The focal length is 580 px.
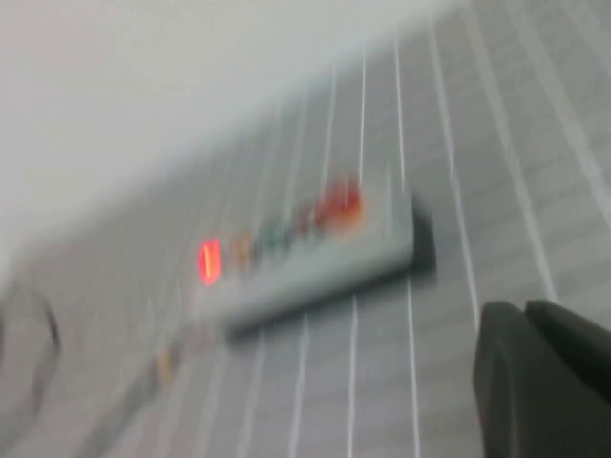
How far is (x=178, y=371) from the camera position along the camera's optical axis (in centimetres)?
54.8

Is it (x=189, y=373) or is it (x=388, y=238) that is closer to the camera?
(x=388, y=238)

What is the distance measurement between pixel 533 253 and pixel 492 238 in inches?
1.44

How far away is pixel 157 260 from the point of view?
740 millimetres

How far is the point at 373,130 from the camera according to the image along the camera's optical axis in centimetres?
62.1

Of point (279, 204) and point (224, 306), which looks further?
point (279, 204)

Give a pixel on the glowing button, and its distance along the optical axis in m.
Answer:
(208,260), 0.487 m

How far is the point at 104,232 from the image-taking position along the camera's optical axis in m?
0.935

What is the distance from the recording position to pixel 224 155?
83.7 centimetres

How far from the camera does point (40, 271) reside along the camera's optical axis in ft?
3.292

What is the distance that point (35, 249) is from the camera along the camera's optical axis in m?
1.056

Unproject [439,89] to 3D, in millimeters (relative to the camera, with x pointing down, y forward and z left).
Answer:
(-150, 591, -145)

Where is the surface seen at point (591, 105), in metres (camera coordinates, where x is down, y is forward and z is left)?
(-0.099, 0.440, -0.222)

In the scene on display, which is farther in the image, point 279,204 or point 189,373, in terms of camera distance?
point 279,204

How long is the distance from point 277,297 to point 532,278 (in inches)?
7.60

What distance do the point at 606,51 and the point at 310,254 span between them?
295 mm

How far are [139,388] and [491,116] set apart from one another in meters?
0.417

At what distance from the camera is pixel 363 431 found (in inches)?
14.80

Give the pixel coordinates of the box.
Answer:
[326,271]
